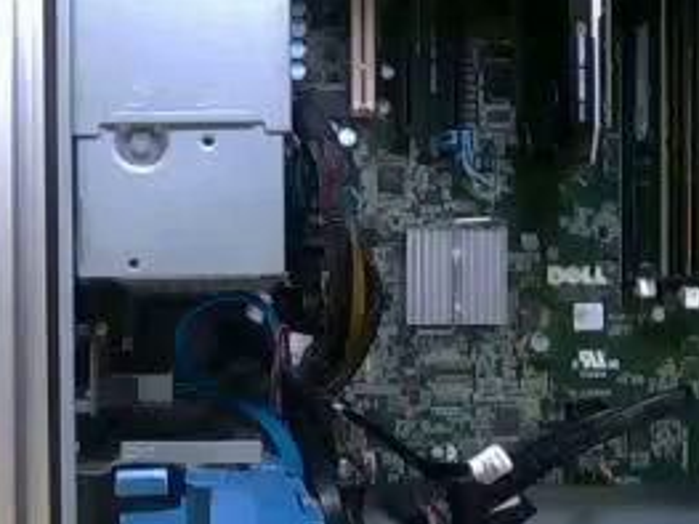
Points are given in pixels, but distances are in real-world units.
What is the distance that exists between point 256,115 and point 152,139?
0.032 m

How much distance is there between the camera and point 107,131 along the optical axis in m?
0.313

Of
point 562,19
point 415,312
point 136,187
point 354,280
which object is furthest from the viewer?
point 415,312

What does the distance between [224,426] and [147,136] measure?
11.3cm

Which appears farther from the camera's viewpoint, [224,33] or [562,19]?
[562,19]

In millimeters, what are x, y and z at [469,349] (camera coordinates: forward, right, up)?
(473, 51, -39)

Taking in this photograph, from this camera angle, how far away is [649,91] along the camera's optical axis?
47.4 centimetres

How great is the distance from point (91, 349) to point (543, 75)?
0.219m

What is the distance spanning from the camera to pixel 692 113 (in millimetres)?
487

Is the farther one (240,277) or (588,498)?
(588,498)

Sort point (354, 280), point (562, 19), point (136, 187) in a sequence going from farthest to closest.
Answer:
point (562, 19) > point (354, 280) > point (136, 187)

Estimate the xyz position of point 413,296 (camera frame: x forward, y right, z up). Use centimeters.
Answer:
(46.5, 2.6, -1.6)

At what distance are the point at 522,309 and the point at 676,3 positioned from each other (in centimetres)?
14.3

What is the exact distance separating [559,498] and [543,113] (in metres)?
0.172

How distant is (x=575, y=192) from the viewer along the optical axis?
48.4 centimetres

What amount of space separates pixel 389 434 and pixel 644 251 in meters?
0.133

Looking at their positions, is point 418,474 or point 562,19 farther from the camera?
point 418,474

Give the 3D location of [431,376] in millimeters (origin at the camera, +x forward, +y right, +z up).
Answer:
(469, 35, -51)

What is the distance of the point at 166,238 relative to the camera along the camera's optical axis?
313 mm

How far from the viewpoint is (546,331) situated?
0.479 m

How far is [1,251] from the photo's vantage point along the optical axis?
465 mm

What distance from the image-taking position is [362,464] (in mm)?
459

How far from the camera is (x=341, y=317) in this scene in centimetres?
39.6
